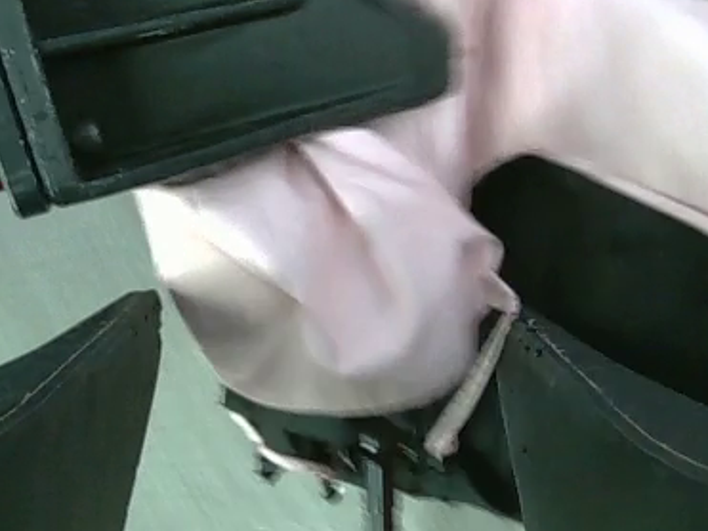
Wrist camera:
Tell me the distance from the viewpoint to the spot at (201, 419).
A) 362 millimeters
B) 241 millimeters
Answer: B) 241 millimeters
Which is nearer to us in this shot, the spot at (258, 216) or the spot at (518, 106)?
A) the spot at (518, 106)
B) the spot at (258, 216)
Answer: B) the spot at (258, 216)
What's the z-distance of the spot at (395, 371) from the camera?
A) 414 millimeters
B) 233 millimeters
C) 74 millimeters
D) 131 millimeters
Answer: D) 131 millimeters
Figure out whether the spot at (386, 224) or the spot at (4, 486) is nearer the camera.
A) the spot at (386, 224)
B) the spot at (4, 486)
Answer: B) the spot at (4, 486)
How much is the distance from the spot at (27, 190) to the spot at (201, 419)?
A) 78 millimeters
B) 145 millimeters
Answer: B) 145 millimeters
